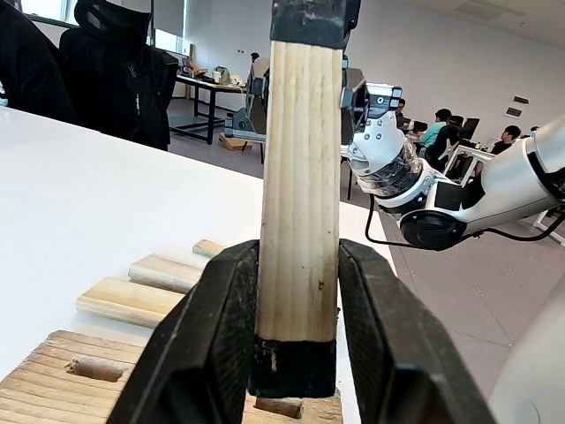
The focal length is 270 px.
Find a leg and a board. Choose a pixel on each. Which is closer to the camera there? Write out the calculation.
Leg: at (300, 193), depth ≈ 9.6 cm
Board: at (53, 389), depth ≈ 18.1 cm
Compare the depths: 9.6 < 18.1
Closer: leg
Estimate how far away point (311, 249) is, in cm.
9.3
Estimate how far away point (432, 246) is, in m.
0.34
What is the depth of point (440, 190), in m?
0.32
